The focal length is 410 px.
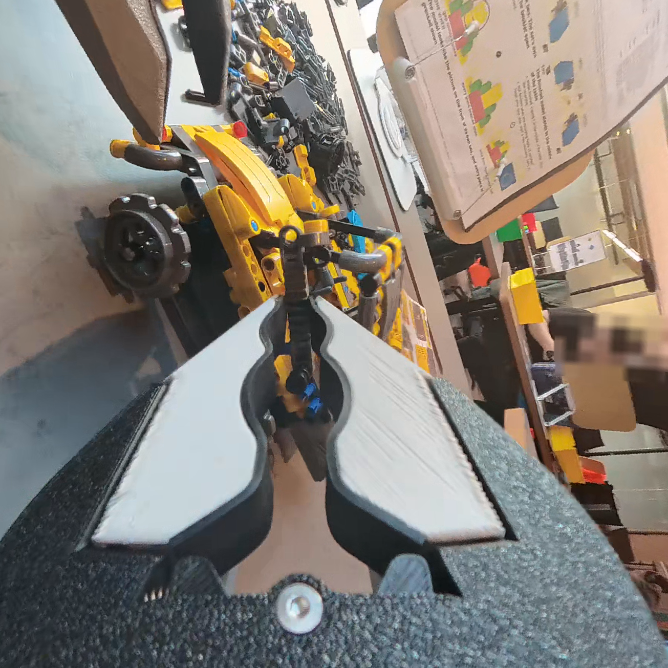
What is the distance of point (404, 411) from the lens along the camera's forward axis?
89mm

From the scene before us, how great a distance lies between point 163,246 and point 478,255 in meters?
2.218

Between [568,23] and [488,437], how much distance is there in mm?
623

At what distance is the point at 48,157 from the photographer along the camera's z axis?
15.1cm

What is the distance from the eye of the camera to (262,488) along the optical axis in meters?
0.071

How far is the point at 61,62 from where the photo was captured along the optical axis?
165 mm

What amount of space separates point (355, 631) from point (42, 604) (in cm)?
4.2

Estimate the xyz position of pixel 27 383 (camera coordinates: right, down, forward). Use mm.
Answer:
(-100, 17, 126)

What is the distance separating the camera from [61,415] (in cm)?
13.3

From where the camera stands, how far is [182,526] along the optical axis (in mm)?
62

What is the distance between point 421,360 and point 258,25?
15.47 inches

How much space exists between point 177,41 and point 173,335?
0.583 ft

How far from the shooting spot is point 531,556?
6.3 centimetres

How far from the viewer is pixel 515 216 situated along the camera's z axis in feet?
2.110

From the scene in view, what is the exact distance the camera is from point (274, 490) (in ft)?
0.745

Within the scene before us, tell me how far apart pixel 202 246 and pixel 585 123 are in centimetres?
63.6

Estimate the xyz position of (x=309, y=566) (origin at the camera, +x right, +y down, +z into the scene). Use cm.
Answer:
(-1.6, 13.8, 23.9)

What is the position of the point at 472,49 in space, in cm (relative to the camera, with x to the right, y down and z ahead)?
(15.5, -32.2, 49.6)
